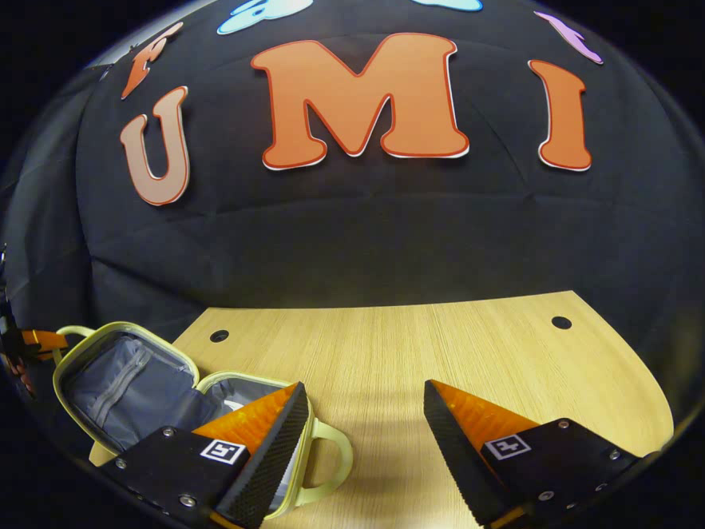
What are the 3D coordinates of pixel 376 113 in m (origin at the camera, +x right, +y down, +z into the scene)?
(0.036, -0.276, 0.344)

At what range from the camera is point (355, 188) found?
1.395 ft

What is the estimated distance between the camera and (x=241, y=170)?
0.42 m

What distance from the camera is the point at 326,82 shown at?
320mm

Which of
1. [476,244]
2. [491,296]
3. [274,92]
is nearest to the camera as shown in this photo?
[274,92]

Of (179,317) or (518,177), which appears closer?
(518,177)

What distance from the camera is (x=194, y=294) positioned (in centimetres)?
60.3

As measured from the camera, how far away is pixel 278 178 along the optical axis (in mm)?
423

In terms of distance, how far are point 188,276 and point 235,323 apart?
0.611 feet

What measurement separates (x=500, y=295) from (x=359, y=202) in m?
0.42

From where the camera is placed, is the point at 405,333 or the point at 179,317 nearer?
the point at 405,333

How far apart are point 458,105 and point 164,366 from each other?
74.3 centimetres

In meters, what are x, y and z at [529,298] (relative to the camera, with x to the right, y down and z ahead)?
(0.454, 0.093, 0.541)

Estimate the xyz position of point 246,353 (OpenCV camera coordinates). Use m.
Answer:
(-0.228, 0.212, 0.484)

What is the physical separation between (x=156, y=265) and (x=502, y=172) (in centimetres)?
83.3

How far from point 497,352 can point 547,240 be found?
11.65 inches

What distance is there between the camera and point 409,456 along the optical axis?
0.25 meters

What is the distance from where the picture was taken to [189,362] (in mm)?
349

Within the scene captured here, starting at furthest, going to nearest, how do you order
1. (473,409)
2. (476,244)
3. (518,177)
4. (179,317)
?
1. (179,317)
2. (476,244)
3. (518,177)
4. (473,409)

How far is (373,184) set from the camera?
1.375 feet

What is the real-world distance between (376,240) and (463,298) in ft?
0.88

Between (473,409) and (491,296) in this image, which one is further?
(491,296)

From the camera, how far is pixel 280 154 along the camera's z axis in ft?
1.30
